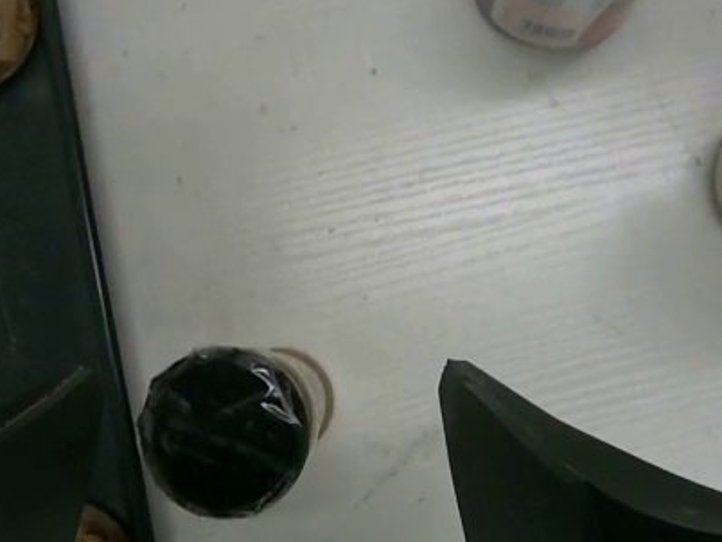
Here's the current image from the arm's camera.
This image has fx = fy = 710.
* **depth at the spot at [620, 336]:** 267 mm
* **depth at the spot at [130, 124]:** 281 mm
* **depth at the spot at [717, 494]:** 81 mm
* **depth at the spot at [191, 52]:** 284 mm
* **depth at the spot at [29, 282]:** 276 mm
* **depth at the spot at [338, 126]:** 279 mm
